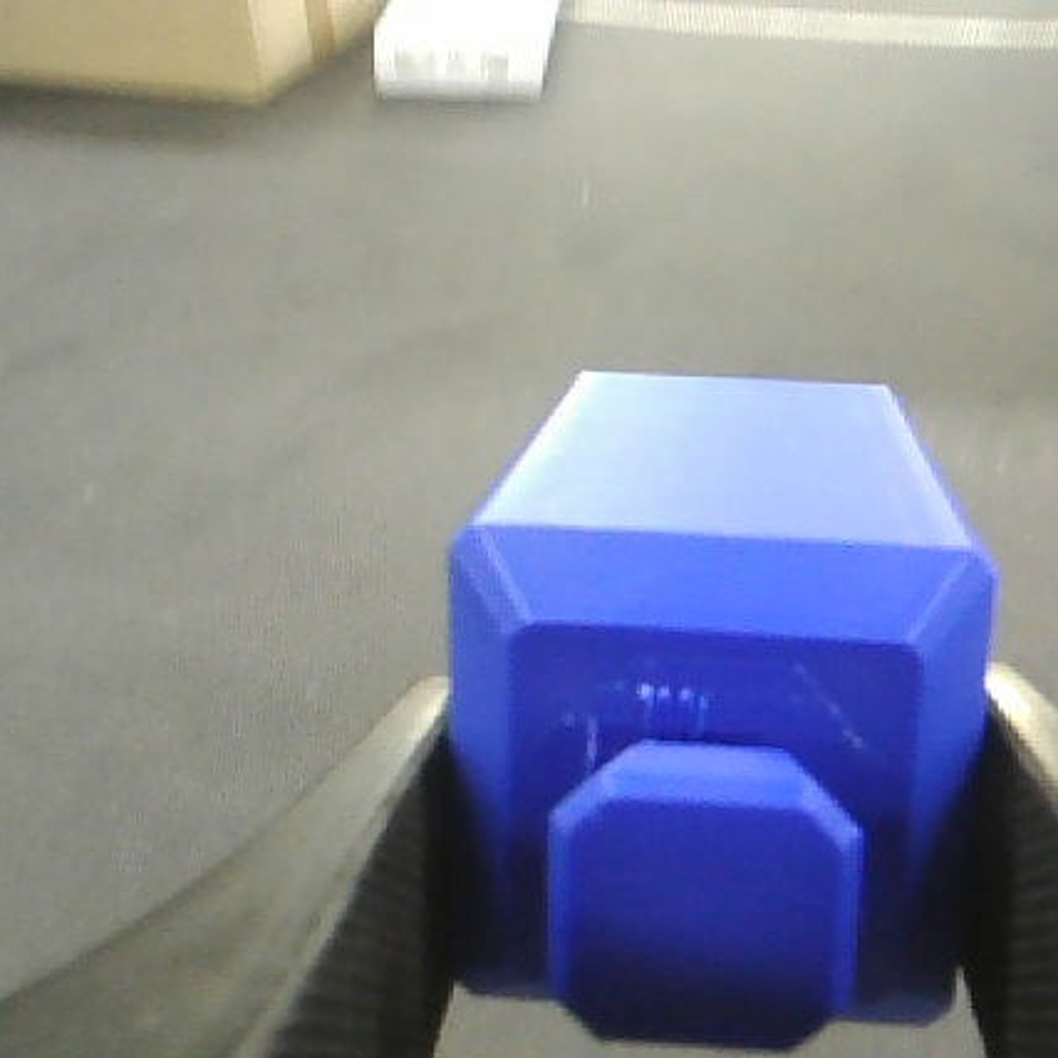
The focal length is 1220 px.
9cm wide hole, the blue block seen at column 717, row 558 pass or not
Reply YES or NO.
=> YES
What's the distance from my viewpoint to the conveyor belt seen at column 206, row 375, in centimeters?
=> 65.1cm, roughly.
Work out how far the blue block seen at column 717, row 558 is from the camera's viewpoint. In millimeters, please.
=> The camera is 108mm from the blue block seen at column 717, row 558.
